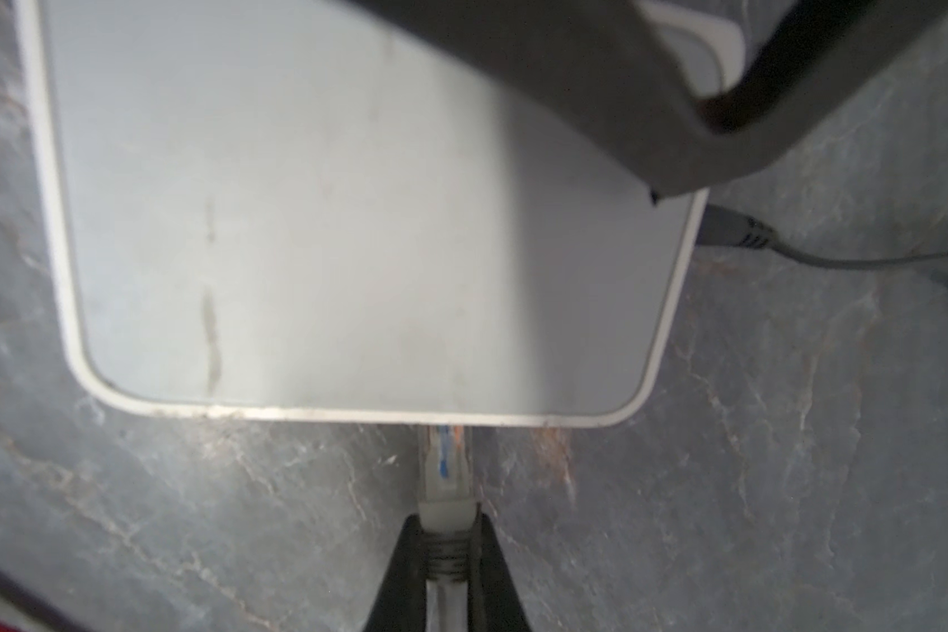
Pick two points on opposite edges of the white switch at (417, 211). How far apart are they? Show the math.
Actual size: about 10.2 cm
Endpoints: (42, 199), (699, 221)
Size in the image = sqrt((699 - 42)^2 + (221 - 199)^2) = 657 px
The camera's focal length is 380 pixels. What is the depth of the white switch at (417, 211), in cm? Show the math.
Depth = focal length * actual size / size in the image = 380 * 10.2 / 657 = 5.9 cm
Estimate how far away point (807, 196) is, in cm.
9.7
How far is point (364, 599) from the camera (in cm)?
10.9
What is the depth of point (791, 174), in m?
0.095
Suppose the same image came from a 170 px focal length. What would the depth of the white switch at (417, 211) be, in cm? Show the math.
Depth = focal length * actual size / size in the image = 170 * 10.2 / 657 = 2.6 cm
